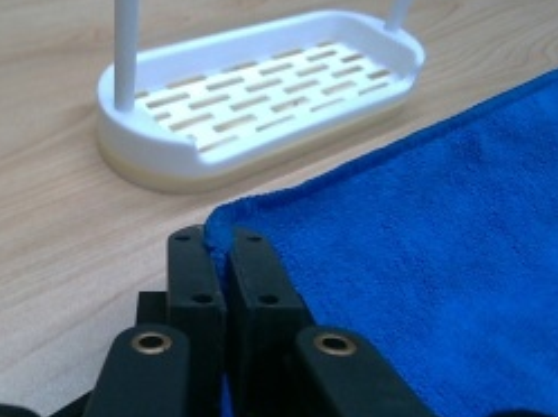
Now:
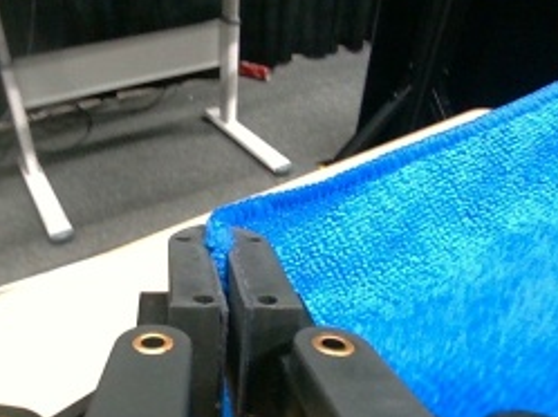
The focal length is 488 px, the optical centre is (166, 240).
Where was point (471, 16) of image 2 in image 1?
out of view
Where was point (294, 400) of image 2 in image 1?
on the gripper
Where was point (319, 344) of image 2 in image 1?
on the gripper
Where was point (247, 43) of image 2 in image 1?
out of view
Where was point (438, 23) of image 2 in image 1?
out of view
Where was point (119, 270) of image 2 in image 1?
out of view
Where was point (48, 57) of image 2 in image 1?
out of view
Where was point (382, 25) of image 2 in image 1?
out of view
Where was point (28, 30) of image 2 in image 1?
out of view
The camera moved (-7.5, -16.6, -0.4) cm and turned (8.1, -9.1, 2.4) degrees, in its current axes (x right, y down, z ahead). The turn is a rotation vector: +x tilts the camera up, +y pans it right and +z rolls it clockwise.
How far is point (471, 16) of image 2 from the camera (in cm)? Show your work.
Same point in image 1: out of view, so can't triangulate
Depth by eye ≈ 128.3 cm
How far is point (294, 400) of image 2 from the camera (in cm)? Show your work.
Same point in image 1: it moves with the camera, so can't triangulate
Depth by eye ≈ 7.4 cm
